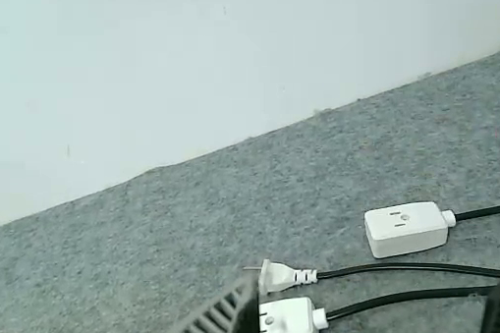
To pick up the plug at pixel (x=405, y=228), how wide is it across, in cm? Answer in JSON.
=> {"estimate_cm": 3.2}
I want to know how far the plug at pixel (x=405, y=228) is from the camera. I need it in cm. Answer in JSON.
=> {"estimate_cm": 28.1}
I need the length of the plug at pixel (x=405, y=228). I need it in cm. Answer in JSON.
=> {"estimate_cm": 5.8}
